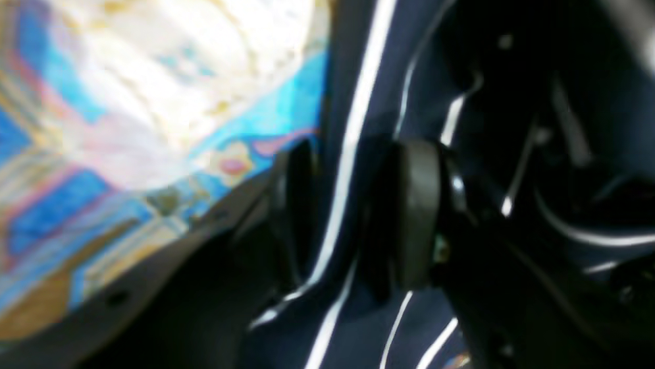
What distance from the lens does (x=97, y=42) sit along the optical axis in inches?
3.00

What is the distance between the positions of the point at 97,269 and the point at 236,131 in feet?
0.155

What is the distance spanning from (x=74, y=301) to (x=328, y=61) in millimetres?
86

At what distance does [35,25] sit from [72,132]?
0.021 meters

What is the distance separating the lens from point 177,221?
0.098 m

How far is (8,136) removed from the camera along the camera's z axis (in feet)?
0.247

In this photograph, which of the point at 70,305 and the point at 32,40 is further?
the point at 70,305

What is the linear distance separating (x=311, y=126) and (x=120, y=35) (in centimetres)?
4.7

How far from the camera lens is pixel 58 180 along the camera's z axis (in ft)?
0.270

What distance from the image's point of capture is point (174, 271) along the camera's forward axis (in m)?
0.069

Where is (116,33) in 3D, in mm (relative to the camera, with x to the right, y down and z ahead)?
(-43, -31, 77)

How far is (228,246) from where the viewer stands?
79 millimetres

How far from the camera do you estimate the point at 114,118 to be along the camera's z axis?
0.083m

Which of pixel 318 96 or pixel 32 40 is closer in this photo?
pixel 32 40

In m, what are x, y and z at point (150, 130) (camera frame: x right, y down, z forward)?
(-0.041, -0.013, 0.087)

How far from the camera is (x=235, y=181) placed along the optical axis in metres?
0.103

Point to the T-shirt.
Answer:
(358, 109)
